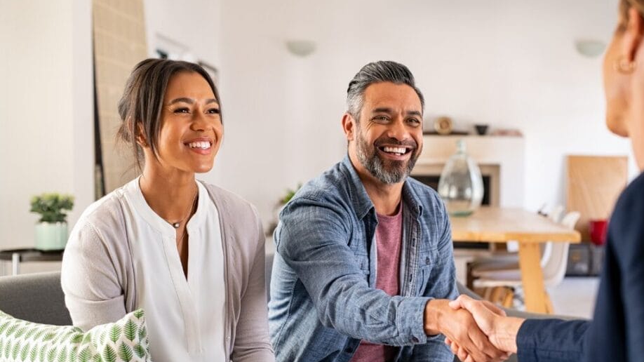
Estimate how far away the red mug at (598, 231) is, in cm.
799.6
